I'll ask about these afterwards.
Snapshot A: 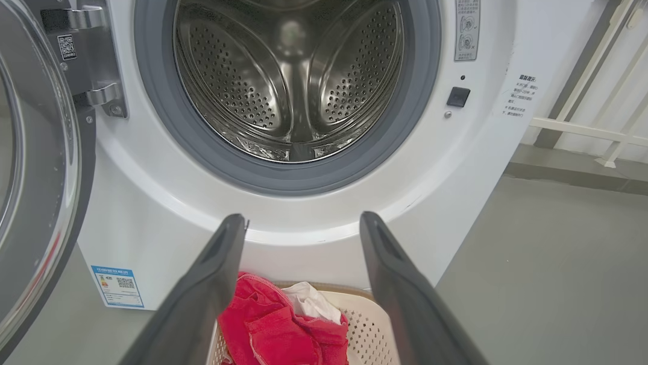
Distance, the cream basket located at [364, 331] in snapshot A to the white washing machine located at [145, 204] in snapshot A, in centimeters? About 41.9cm.
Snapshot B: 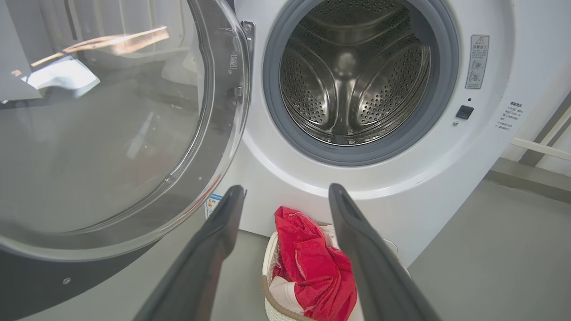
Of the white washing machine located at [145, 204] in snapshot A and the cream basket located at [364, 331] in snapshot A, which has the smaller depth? The white washing machine.
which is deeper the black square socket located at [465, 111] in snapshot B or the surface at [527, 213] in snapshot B The surface at [527, 213] in snapshot B.
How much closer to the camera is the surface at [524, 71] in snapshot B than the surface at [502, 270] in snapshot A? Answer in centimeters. 54.5cm.
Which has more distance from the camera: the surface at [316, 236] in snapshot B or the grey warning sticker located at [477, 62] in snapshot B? The surface at [316, 236] in snapshot B.
